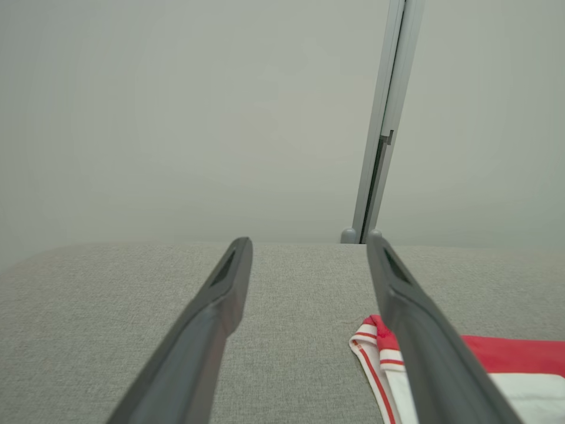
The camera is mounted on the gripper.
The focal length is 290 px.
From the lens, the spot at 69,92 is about 653 mm away.
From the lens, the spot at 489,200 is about 743 mm away.
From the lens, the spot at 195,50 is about 623 mm away.
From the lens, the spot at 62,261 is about 397 mm away.
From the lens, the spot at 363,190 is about 744 mm away.
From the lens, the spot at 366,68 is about 630 mm away.
